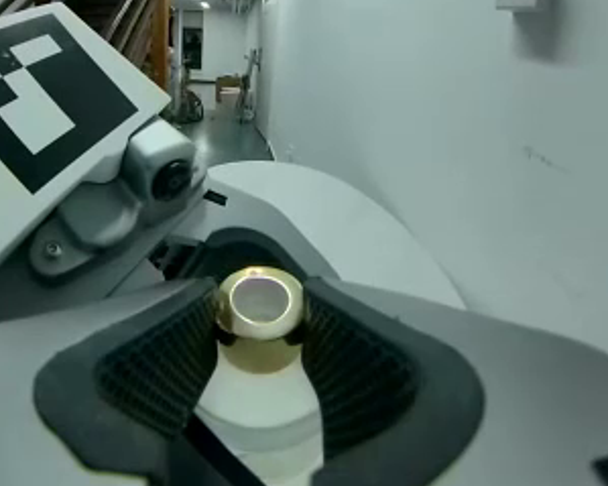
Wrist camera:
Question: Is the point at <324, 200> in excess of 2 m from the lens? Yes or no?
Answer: No

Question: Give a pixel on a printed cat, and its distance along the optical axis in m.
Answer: No printed cat visible

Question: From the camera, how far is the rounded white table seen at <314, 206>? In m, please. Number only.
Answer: 0.889

